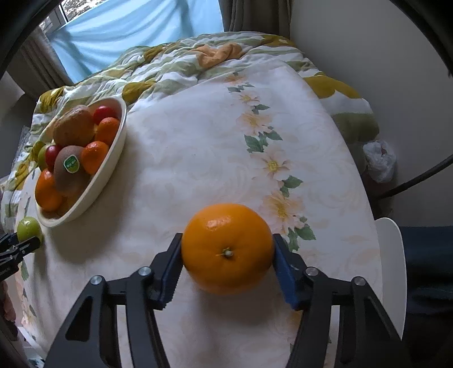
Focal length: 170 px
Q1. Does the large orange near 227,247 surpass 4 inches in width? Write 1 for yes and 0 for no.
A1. 0

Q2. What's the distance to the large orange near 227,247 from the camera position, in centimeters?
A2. 8.7 centimeters

